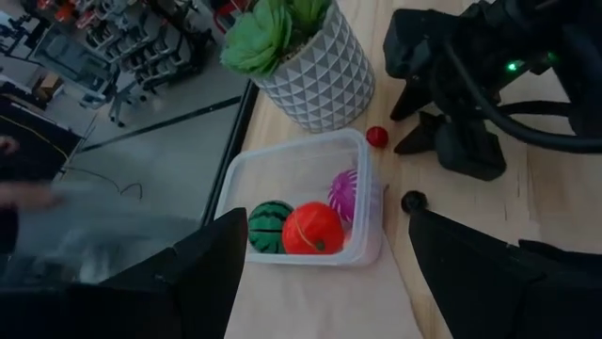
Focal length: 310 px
Query: In pixel coordinates with the origin at the top-left and y increasing downward, which has the larger y value: the tupperware near x=306, y=167 or the green striped ball near x=270, y=226?
Result: The green striped ball.
Query: If the image is revealed gradually from the bottom up, which of the green striped ball near x=270, y=226 or the tupperware near x=306, y=167 appears last?
Result: The tupperware.
